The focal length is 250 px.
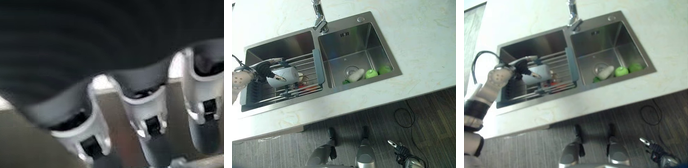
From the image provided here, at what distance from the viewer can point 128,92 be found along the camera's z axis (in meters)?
0.08

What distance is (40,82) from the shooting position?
0.07 m

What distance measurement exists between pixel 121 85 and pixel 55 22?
31mm

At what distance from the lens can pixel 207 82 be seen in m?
0.10

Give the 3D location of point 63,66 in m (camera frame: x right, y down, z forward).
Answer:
(-0.011, -0.004, 0.063)

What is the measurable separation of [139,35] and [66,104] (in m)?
0.03

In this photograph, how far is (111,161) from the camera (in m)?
0.11

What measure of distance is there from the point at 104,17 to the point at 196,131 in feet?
0.32

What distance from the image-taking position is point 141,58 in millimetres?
64

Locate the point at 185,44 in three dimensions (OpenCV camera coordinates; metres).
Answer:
(0.019, -0.010, 0.064)

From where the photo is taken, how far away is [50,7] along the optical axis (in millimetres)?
52

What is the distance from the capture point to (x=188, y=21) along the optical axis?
0.06 m

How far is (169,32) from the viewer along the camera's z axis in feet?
0.20

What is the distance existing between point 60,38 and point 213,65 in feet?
0.17

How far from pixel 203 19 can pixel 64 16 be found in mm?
32

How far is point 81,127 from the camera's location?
9.1 centimetres

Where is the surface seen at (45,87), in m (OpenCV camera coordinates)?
(-0.016, 0.001, 0.067)

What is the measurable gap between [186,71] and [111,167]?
0.05 metres
